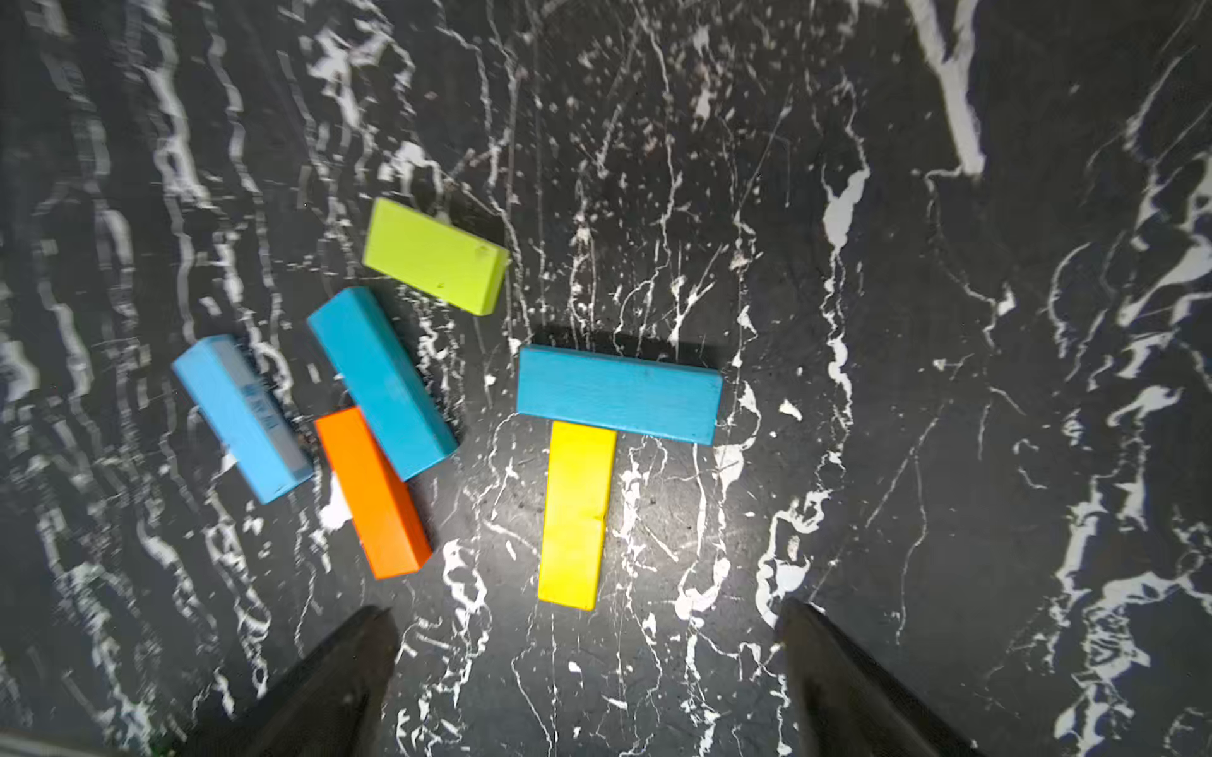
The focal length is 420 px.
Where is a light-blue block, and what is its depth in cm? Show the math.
Location: (351, 327)
Opposite edges: (353, 398), (412, 364)
Size in the image = sqrt((412 - 353)^2 + (398 - 364)^2) = 68 px
Real size ≈ 3.3 cm
Distance from the camera = focal length * real size / size in the image = 420 * 3.3 / 68 = 20.4 cm
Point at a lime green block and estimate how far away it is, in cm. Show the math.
Location: (431, 256)
Opposite edges: (370, 230), (500, 286)
Size in the image = sqrt((500 - 370)^2 + (286 - 230)^2) = 142 px
Real size ≈ 6.4 cm
Distance from the camera = focal length * real size / size in the image = 420 * 6.4 / 142 = 18.9 cm
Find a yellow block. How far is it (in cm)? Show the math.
Location: (578, 469)
Opposite edges: (563, 604), (585, 426)
Size in the image = sqrt((585 - 563)^2 + (604 - 426)^2) = 179 px
Real size ≈ 9.0 cm
Distance from the camera = focal length * real size / size in the image = 420 * 9.0 / 179 = 21.1 cm
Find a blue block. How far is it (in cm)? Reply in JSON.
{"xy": [212, 369], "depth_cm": 22.5}
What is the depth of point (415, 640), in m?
0.26
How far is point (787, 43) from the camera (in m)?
0.16
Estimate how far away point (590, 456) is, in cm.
19.8
